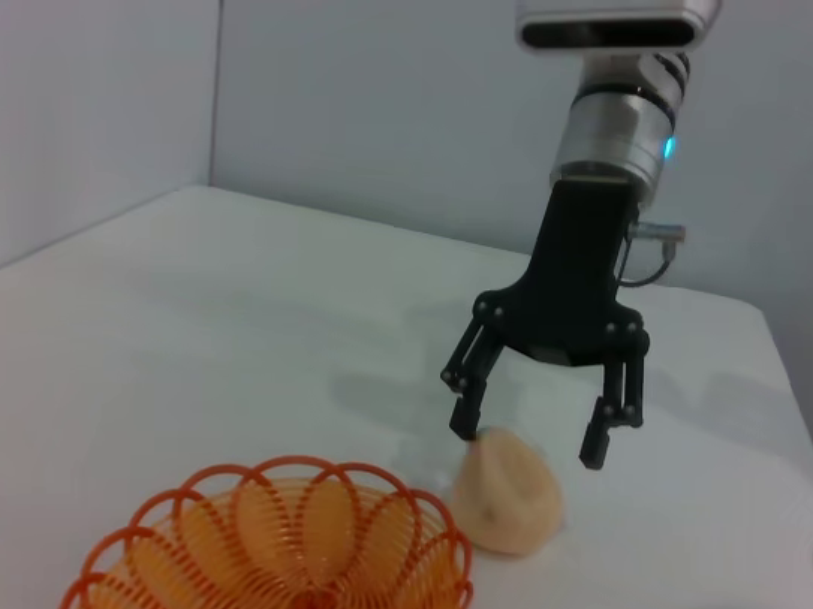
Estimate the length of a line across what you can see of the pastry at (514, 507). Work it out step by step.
Actual size: about 6.0 cm
Endpoints: (463, 456), (548, 541)
Apparent size = sqrt((548 - 463)^2 + (541 - 456)^2) = 120 px
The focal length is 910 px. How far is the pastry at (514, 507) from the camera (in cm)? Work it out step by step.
Distance from the camera = focal length * actual size / apparent size = 910 * 6.0 / 120 = 45.5 cm
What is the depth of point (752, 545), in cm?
50.1
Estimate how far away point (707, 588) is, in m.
0.458
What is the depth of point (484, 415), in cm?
58.8
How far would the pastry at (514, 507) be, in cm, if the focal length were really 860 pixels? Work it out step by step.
Distance from the camera = focal length * actual size / apparent size = 860 * 6.0 / 120 = 43.0 cm
